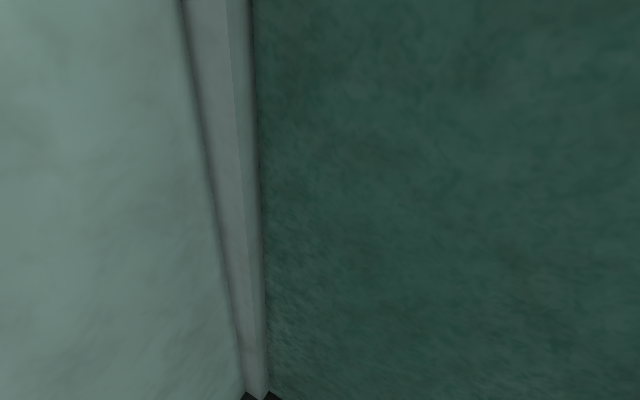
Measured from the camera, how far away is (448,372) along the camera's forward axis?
95.7cm

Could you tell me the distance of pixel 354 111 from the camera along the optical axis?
2.088ft

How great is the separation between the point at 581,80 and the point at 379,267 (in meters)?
0.539

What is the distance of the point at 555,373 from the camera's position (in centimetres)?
76.1

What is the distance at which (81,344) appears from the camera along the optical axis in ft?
2.382

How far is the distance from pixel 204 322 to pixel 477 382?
32.02 inches

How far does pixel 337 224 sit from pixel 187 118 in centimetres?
39.6

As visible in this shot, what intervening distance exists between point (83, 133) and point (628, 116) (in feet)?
2.471

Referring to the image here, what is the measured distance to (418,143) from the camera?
610 millimetres

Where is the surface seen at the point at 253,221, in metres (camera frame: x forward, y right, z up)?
(0.957, -0.177, -0.057)

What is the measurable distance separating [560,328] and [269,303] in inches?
34.14

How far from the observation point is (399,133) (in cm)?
61.7

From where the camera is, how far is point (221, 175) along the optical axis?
0.851m

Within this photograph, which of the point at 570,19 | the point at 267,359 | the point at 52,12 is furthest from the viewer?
the point at 267,359

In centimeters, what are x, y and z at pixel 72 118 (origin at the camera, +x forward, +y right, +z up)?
(53.1, -36.5, 12.0)

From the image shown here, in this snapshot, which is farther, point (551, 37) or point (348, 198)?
point (348, 198)

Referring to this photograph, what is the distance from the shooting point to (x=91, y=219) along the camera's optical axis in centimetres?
63.0

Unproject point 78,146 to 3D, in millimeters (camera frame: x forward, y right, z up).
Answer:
(556, -373, 83)

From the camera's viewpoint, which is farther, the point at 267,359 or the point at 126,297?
the point at 267,359

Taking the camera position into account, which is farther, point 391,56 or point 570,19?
point 391,56

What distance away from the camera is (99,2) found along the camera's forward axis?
19.71 inches

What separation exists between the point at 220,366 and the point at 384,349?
72.9cm

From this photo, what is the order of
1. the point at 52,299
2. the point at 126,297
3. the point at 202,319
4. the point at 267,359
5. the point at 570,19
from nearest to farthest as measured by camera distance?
the point at 570,19, the point at 52,299, the point at 126,297, the point at 202,319, the point at 267,359
